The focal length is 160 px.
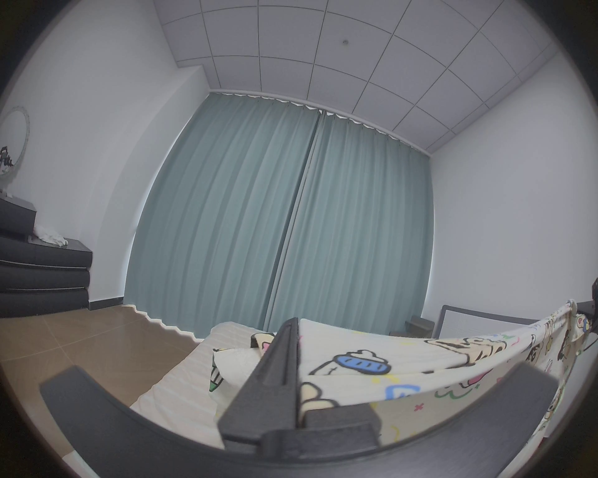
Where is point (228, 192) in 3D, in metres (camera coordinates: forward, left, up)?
(1.433, 0.669, 0.442)

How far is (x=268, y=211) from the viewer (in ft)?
4.738

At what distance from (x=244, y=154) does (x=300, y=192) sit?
0.724 meters

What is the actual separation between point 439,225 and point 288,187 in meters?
1.836

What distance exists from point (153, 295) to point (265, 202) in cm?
147.4

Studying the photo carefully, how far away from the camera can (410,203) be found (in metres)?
1.656

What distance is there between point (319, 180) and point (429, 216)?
1.476 metres

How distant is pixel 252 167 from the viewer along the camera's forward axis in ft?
4.896

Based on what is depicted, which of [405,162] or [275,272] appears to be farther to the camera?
[405,162]

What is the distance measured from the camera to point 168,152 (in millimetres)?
1396

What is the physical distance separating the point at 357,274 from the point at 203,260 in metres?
1.432

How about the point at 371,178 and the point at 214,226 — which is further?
the point at 371,178

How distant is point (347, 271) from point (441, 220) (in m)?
1.381

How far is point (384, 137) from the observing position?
5.828 ft

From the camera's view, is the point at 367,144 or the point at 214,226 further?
the point at 367,144

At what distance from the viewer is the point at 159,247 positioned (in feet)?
4.222

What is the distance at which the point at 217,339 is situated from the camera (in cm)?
78.8

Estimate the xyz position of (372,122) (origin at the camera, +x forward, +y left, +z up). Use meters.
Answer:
(1.717, -0.966, 1.532)

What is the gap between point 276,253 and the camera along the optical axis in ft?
4.578

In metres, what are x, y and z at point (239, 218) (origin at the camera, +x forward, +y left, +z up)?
(1.412, 0.540, 0.189)

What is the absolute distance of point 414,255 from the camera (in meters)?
1.572
